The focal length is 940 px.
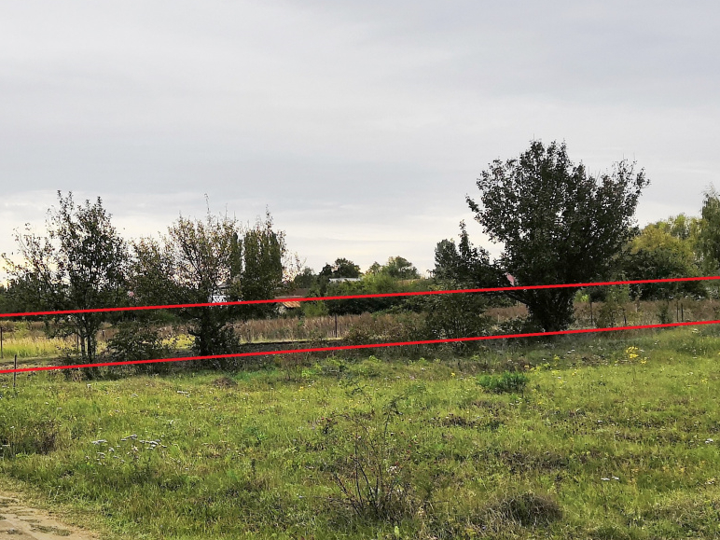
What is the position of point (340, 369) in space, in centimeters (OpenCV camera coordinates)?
(-52, 240, 2293)

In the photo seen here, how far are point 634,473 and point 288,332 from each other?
912 inches

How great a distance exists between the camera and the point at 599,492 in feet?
31.3

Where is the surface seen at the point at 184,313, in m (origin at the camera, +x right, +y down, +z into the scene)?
(-5.32, 1.32, 27.94)

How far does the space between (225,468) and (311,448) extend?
1.48 metres

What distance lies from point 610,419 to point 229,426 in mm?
5559

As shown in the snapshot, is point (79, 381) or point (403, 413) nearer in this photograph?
point (403, 413)

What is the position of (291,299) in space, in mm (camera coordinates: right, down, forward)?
(-2483, 1047, 33146)

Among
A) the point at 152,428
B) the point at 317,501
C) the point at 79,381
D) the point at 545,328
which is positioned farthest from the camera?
the point at 545,328

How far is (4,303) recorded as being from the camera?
27258mm

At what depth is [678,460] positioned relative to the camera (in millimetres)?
10993

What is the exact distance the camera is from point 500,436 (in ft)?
41.8

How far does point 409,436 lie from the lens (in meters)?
12.7

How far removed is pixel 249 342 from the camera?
3036cm

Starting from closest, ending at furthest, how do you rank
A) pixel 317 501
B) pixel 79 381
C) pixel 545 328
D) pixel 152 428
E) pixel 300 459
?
pixel 317 501 → pixel 300 459 → pixel 152 428 → pixel 79 381 → pixel 545 328

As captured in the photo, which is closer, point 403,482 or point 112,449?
point 403,482

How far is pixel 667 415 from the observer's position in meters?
14.1

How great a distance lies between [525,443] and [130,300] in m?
16.8

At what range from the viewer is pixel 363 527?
8.53 m

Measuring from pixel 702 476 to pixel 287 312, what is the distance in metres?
27.3

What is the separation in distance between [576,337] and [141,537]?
22.3 m

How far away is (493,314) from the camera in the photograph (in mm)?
32054

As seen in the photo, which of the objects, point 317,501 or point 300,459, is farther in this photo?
point 300,459
